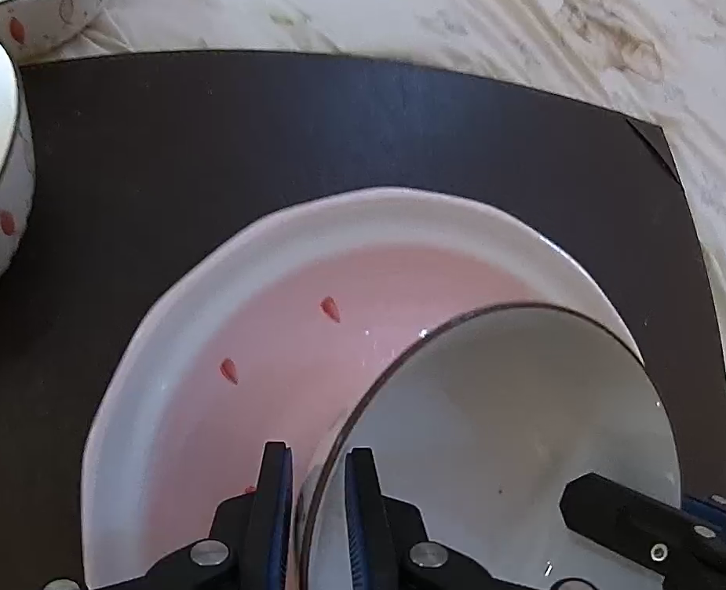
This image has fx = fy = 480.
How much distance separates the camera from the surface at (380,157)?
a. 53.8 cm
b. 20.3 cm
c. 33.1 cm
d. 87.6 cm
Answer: b
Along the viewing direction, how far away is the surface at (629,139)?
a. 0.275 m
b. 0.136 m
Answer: a
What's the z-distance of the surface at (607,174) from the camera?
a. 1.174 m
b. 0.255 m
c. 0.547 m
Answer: b
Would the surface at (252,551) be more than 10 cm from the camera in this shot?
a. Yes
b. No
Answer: b
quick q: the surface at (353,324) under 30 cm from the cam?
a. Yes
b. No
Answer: a
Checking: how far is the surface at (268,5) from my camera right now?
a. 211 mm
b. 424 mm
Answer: a
